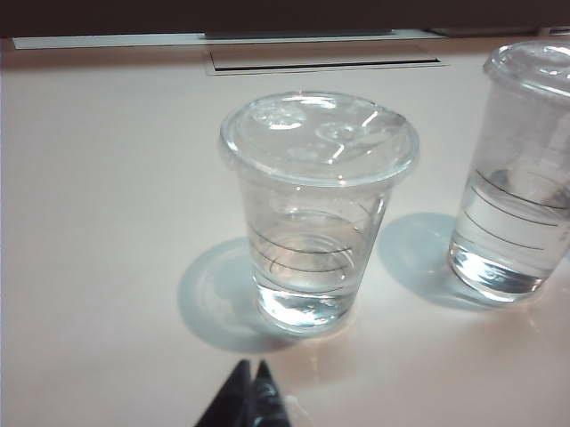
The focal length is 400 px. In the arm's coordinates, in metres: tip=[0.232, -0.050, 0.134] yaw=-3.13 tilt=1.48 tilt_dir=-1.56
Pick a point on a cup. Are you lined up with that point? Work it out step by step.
Cup: pixel (316, 209)
Spot straight below the gripper: below the image
Offset right in the image ≈ 0.019 m
Offset up in the image ≈ 0.091 m
Image right, in the arm's axes = (cos(yaw), sin(yaw)) = (cos(-3.13), sin(-3.13)) = (-1.000, -0.012)
Image up, in the arm's axes = (-sin(yaw), cos(yaw)) = (0.012, -1.000)
Move = offset right × image right + offset up × image up = 0.019 × (-1.000, -0.012) + 0.091 × (0.012, -1.000) = (-0.018, -0.091) m
Target = tip + move = (0.232, -0.050) + (-0.018, -0.091) = (0.214, -0.141) m
Length of the move = √((-0.018)² + (-0.091)²) = 0.093 m
Lined up (within 0.02 m)? 0.093 ≥ 0.02, so no
